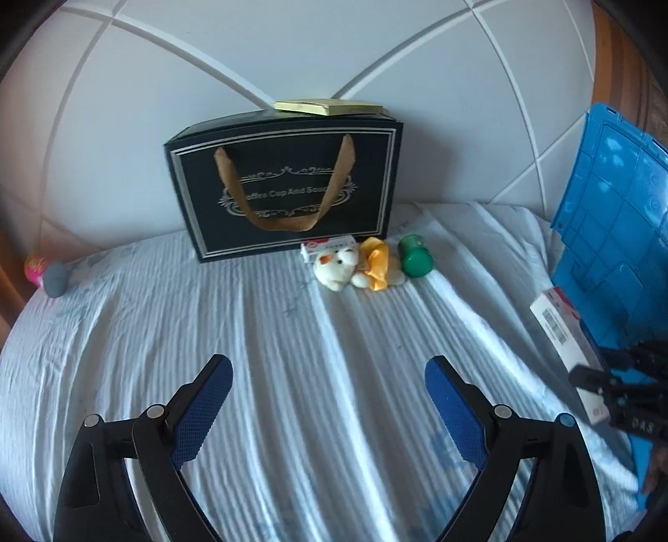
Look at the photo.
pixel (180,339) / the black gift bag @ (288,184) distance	22.0 cm.
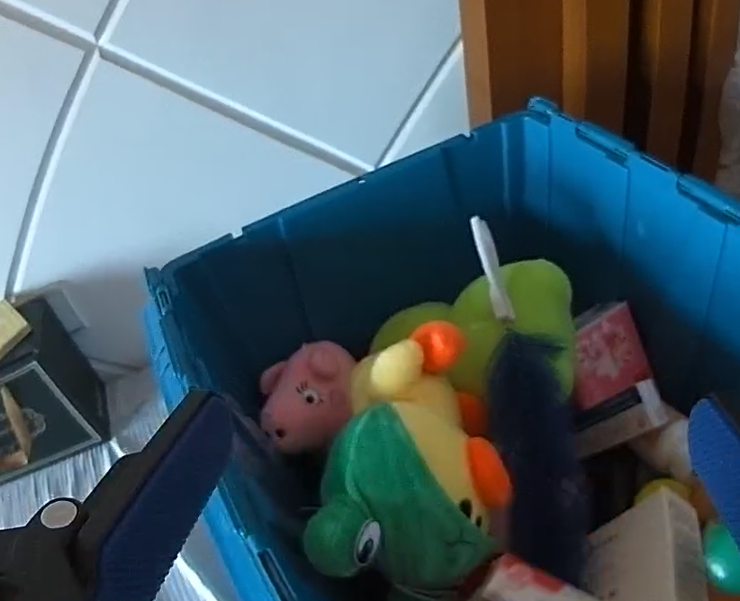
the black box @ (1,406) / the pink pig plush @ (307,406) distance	43.6 cm.
